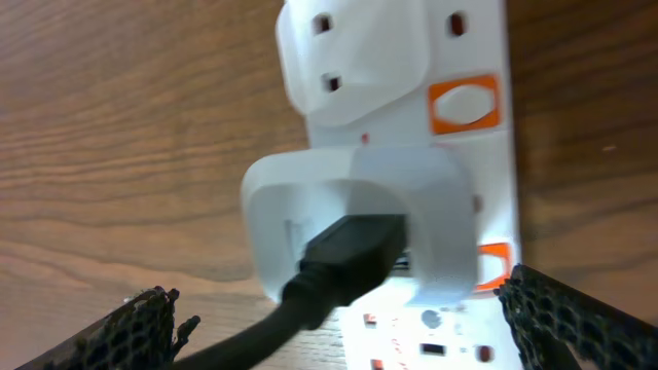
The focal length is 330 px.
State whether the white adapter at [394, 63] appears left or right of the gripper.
right
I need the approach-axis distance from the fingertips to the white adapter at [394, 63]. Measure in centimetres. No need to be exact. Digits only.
3
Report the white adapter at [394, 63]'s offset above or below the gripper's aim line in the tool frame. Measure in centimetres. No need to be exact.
6 up
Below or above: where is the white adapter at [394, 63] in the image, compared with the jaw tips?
above
